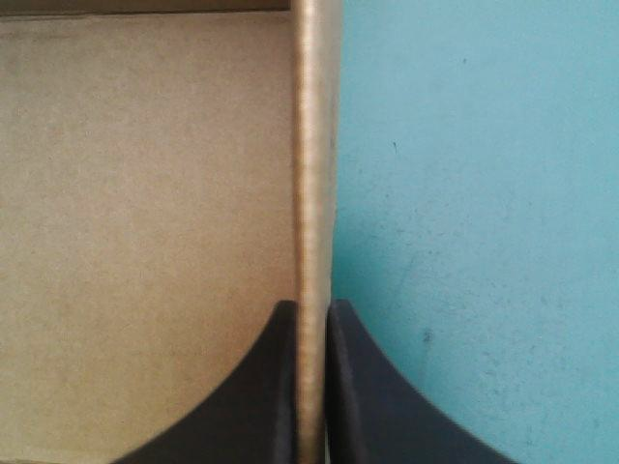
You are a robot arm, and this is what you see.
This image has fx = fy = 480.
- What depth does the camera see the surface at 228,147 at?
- Estimated at 16.3 centimeters.
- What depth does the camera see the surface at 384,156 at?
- Estimated at 37.5 centimeters.
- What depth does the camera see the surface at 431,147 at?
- Estimated at 37.0 centimeters.
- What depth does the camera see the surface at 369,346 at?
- Estimated at 9.5 centimeters.
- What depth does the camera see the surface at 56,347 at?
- Estimated at 17.7 centimeters.
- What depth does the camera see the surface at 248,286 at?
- Estimated at 16.6 centimeters.
